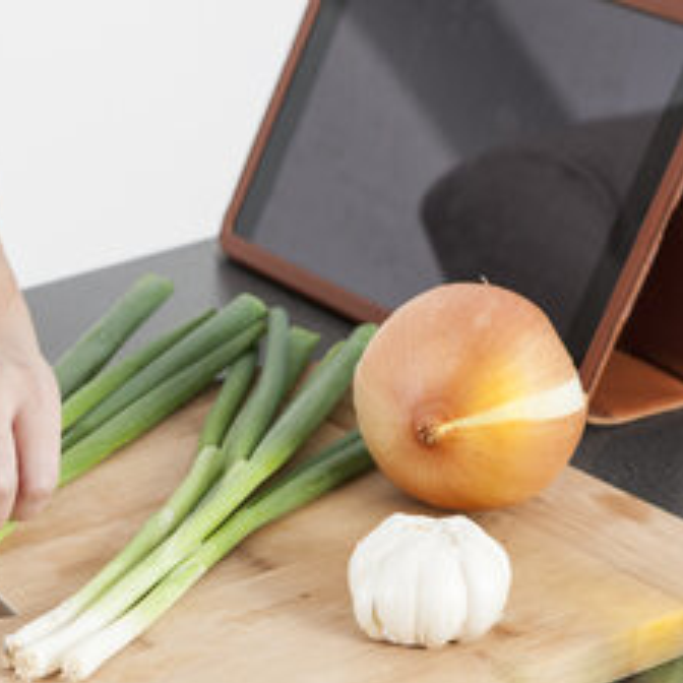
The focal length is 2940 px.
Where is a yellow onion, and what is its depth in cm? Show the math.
Position in the image: (471, 397)
Endpoints: (382, 327), (559, 471)
Span in the image = sqrt((559 - 382)^2 + (471 - 327)^2) = 228 px
Real span: about 8.6 cm
Distance from the camera = focal length * real span / span in the image = 2940 * 8.6 / 228 = 110.9 cm
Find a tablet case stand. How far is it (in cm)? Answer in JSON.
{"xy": [675, 300], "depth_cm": 125.3}
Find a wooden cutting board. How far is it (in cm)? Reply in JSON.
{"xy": [227, 657], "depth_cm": 104.7}
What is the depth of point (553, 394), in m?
1.11
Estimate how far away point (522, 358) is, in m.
1.11
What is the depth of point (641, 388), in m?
1.26
